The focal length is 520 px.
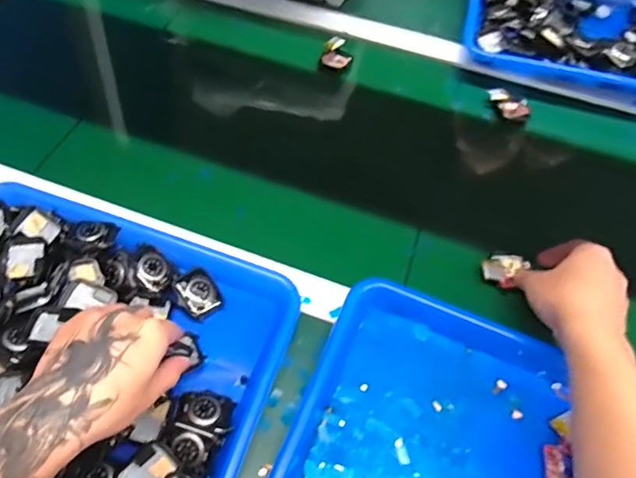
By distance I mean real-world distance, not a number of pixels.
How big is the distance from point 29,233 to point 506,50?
609mm

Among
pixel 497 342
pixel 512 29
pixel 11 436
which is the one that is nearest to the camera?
pixel 11 436

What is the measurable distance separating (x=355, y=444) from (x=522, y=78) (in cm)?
52.0

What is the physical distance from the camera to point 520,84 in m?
0.708

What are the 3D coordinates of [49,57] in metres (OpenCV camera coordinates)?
(-0.440, -0.296, 0.811)

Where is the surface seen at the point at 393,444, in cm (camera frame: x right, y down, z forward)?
(5.8, 16.2, 41.4)

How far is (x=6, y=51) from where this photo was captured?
74.5cm

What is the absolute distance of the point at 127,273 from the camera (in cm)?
43.3

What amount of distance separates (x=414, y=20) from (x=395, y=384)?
0.641 metres

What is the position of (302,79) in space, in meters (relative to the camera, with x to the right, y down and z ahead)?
(-0.029, -0.260, 0.856)

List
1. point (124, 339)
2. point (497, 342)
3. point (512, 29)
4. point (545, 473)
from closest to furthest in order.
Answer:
point (124, 339)
point (545, 473)
point (497, 342)
point (512, 29)

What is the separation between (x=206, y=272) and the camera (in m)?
0.465

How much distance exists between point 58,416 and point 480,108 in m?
0.592

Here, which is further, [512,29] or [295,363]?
[512,29]

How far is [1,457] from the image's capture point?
0.913ft

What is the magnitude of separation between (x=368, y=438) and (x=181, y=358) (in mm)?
161

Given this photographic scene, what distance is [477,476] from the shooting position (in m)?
0.412

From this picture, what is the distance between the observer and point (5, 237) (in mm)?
427

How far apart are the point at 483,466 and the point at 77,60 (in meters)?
0.851

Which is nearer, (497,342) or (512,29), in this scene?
(497,342)

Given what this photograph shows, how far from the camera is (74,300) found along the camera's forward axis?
1.376ft

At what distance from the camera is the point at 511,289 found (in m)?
0.519

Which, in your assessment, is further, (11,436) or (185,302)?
(185,302)
